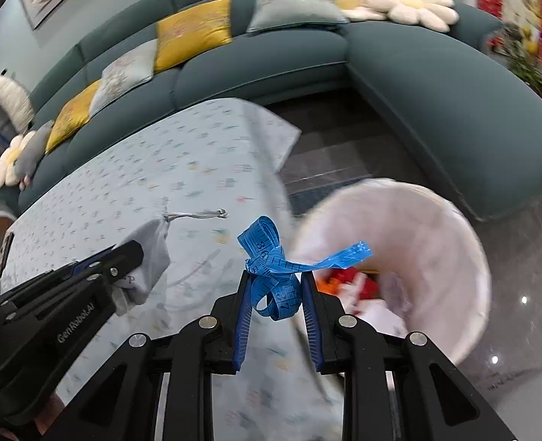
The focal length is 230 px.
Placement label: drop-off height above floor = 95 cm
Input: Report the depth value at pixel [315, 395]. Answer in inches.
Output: 6.6
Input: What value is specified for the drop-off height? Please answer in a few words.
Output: 95 cm
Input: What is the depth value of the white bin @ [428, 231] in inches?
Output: 11.3
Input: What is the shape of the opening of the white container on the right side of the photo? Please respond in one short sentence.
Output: The opening of the container is round.
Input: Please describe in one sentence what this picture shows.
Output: A black gripper holds a crumpled blue strip near a round white container with items inside, beside a light-coloured surface and a dark sofa with cushions.
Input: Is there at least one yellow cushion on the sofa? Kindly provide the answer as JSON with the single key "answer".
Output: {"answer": "yes"}
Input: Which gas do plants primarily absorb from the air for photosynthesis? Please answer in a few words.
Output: Carbon dioxide
